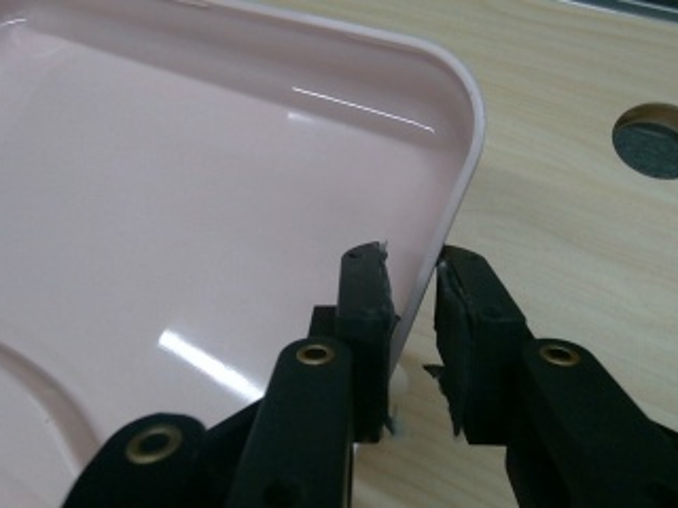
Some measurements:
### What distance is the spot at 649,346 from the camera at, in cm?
About 20.3cm.

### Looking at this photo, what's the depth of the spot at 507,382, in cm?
I'd estimate 7.7cm.

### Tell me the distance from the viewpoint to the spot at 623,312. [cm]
Its depth is about 21.0cm.

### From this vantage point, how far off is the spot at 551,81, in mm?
264mm.

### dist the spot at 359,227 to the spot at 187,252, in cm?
Estimated: 7.2cm.

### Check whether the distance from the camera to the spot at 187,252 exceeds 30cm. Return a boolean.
False

